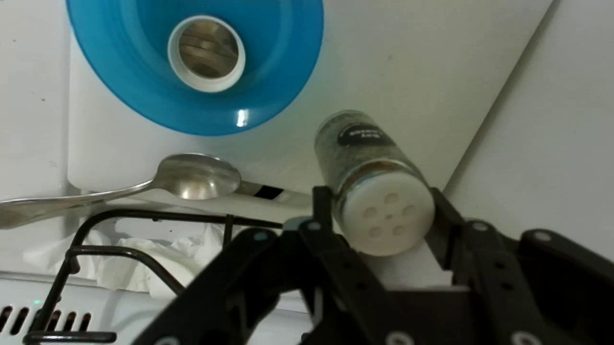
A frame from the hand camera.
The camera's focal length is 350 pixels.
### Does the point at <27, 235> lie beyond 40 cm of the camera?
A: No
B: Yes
A: No

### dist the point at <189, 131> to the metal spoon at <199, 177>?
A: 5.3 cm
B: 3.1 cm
A: 5.3 cm

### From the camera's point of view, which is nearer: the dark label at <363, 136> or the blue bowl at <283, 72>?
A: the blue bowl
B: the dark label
B: the dark label

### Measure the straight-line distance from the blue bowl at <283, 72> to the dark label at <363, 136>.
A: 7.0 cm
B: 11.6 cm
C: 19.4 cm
A: 7.0 cm

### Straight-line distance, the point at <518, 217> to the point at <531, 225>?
1.1 cm

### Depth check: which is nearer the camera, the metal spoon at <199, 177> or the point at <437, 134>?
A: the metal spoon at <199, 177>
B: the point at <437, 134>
A: the metal spoon at <199, 177>

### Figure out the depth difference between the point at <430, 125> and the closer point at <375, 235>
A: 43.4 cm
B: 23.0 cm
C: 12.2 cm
C: 12.2 cm

